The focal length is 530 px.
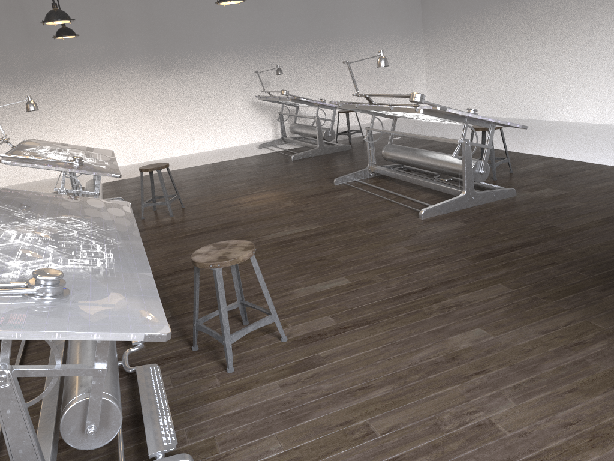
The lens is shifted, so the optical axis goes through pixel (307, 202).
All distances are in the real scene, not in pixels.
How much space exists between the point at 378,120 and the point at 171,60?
4.34 meters

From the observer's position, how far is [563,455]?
1.75 meters

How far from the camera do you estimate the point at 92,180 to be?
605 centimetres

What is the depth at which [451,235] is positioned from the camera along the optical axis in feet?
12.8

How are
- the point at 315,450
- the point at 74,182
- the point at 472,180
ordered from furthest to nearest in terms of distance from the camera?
the point at 74,182 → the point at 472,180 → the point at 315,450

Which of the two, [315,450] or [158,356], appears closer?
[315,450]

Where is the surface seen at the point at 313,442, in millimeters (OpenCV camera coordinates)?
(25, 884, 1958)

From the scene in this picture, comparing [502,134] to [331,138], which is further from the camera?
[331,138]

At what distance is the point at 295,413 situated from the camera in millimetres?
2137

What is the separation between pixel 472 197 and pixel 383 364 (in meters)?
2.49

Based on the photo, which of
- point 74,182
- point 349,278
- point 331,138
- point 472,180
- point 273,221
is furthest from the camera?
point 331,138

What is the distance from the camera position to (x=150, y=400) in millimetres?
2213

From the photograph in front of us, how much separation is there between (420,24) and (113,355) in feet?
34.2

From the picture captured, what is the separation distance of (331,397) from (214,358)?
0.71 m

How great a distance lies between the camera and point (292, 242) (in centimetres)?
420

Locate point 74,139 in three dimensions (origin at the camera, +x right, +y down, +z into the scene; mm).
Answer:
(-3997, -1083, 9111)

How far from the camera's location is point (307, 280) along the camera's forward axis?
344 cm

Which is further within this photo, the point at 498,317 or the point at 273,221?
the point at 273,221

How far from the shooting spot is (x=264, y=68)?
1008 cm

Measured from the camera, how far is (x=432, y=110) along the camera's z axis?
4252 millimetres

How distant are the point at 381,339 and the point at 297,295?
76cm

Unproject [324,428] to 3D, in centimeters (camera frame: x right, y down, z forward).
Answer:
(7, 86, 203)

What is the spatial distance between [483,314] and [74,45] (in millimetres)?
8383
